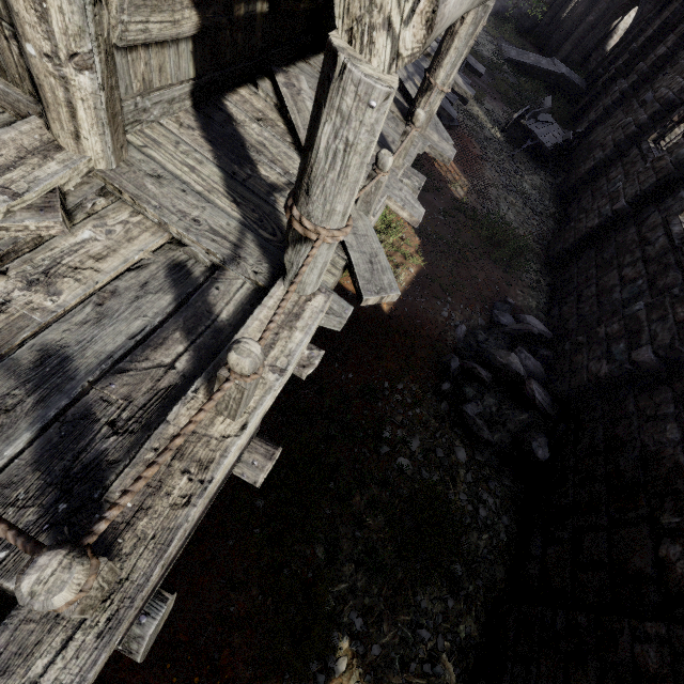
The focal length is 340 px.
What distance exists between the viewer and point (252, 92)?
14.1ft

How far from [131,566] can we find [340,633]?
3.20 metres

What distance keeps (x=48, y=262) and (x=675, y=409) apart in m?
7.08

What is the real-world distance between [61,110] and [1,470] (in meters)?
2.36

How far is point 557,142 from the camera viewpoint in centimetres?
1253

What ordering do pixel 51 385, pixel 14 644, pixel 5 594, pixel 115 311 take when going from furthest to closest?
pixel 5 594 > pixel 115 311 > pixel 51 385 > pixel 14 644

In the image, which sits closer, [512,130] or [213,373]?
[213,373]

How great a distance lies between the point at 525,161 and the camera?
43.5 feet

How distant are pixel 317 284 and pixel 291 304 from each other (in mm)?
302

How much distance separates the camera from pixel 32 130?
2.54m

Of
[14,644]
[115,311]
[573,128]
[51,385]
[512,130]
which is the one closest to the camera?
[14,644]

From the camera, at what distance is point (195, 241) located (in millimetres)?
2898

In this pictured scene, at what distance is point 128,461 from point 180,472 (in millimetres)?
316

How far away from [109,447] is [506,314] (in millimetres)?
7791

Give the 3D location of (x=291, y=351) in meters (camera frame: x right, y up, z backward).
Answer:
(-0.41, -0.07, -2.74)

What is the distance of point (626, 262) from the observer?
7383mm

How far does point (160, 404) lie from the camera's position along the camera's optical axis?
7.51 feet

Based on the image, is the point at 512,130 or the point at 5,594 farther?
the point at 512,130

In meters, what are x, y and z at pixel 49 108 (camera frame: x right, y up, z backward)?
(-2.04, 1.63, -2.39)

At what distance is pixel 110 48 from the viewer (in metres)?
2.33

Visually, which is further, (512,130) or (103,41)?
(512,130)

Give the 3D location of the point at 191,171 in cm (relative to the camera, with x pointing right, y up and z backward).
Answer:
(-144, 164, -328)

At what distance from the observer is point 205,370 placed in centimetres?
241
